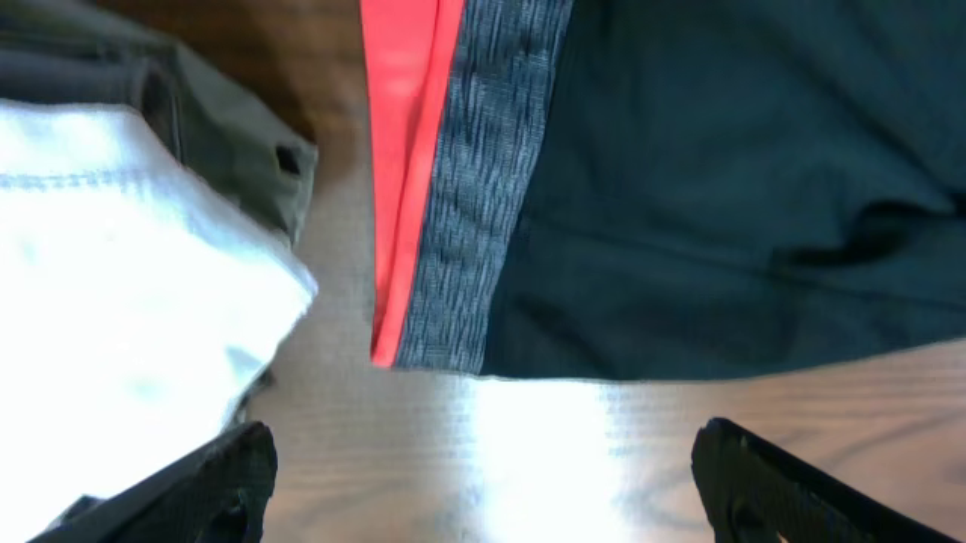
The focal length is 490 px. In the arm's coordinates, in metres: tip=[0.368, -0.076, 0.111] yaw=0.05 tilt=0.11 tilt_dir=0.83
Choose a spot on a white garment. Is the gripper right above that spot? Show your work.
White garment: at (156, 293)
Going straight down, the gripper lands at: (462, 249)
Offset right in the picture ≈ -0.075 m
Offset up in the picture ≈ 0.018 m, after correcting for the viewing angle (in raw pixels, the point is below the landing spot)
Picture right, in the arm's axes = (cos(yaw), sin(yaw)) = (cos(0.05), sin(0.05)) = (0.999, 0.050)
Picture up, in the arm's axes = (-sin(yaw), cos(yaw)) = (-0.050, 0.999)
Move = offset right × picture right + offset up × picture up = -0.075 × (0.999, 0.050) + 0.018 × (-0.050, 0.999) = (-0.076, 0.014) m
Target = tip + move = (0.368, -0.076) + (-0.076, 0.014) = (0.292, -0.062) m
Distance to move = √((-0.076)² + 0.014²) = 0.077 m
Lined up (within 0.02 m)? 0.077 ≥ 0.02, so no
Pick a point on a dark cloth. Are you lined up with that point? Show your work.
Dark cloth: at (740, 240)
Going straight down, the gripper lands at: (462, 249)
Offset right in the picture ≈ 0.122 m
Offset up in the picture ≈ 0.001 m
Picture right, in the arm's axes = (cos(yaw), sin(yaw)) = (cos(0.05), sin(0.05)) = (0.999, 0.050)
Picture up, in the arm's axes = (-sin(yaw), cos(yaw)) = (-0.050, 0.999)
Move = offset right × picture right + offset up × picture up = 0.122 × (0.999, 0.050) + 0.001 × (-0.050, 0.999) = (0.122, 0.007) m
Target = tip + move = (0.368, -0.076) + (0.122, 0.007) = (0.490, -0.069) m
Distance to move = √(0.122² + 0.007²) = 0.122 m
Lined up (within 0.02 m)? 0.122 ≥ 0.02, so no
